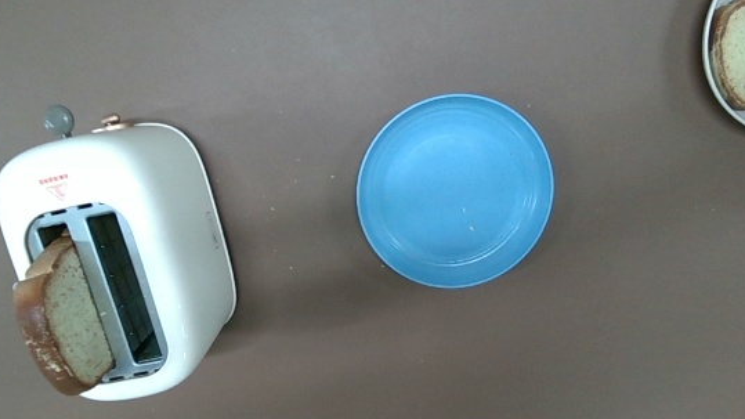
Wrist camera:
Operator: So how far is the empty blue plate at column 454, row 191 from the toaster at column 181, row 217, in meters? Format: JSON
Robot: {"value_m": 0.273}
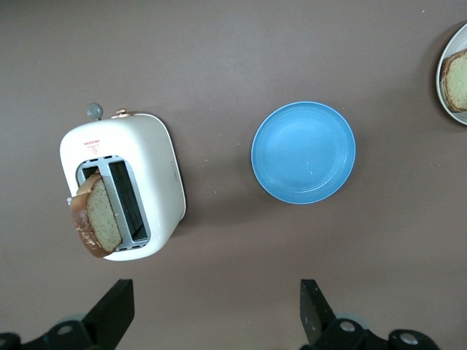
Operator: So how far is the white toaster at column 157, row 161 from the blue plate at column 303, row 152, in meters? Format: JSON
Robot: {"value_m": 0.277}
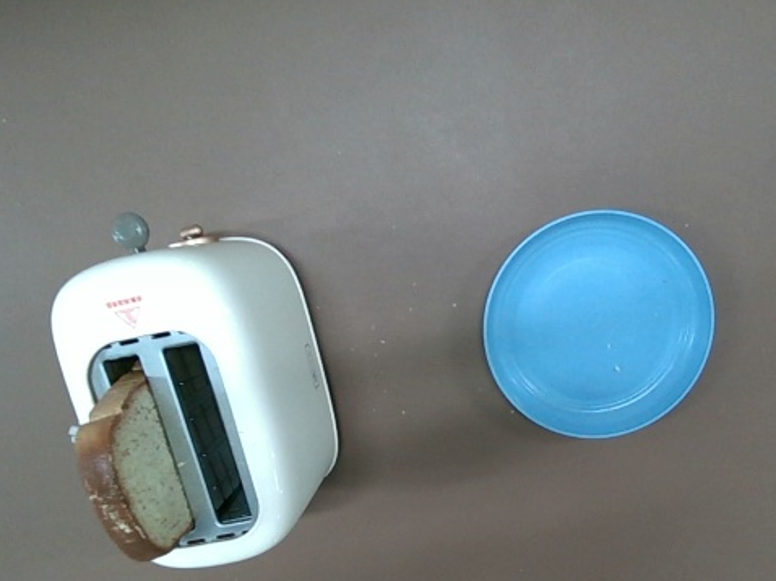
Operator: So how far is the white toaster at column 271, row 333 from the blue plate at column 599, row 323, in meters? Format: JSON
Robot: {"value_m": 0.277}
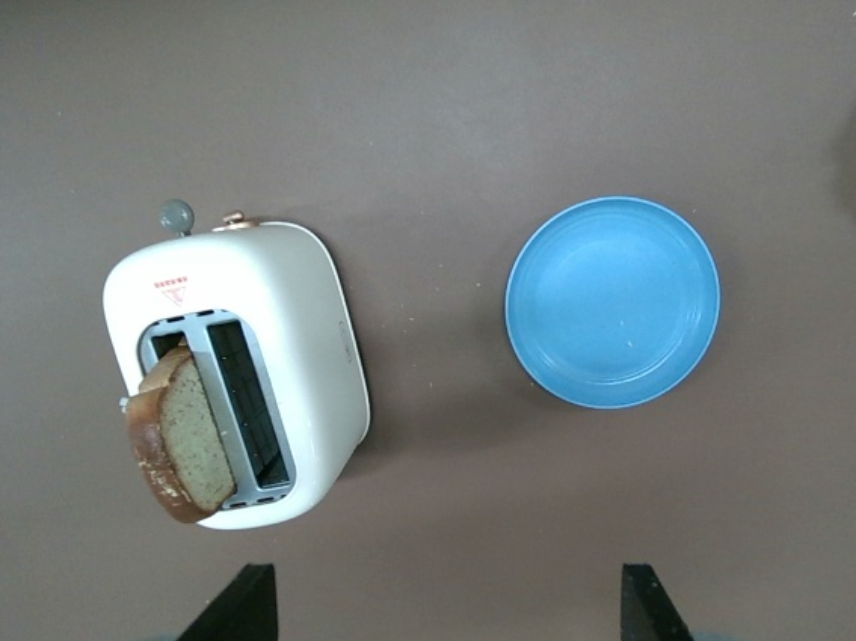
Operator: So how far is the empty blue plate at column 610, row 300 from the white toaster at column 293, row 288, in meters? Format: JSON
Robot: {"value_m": 0.286}
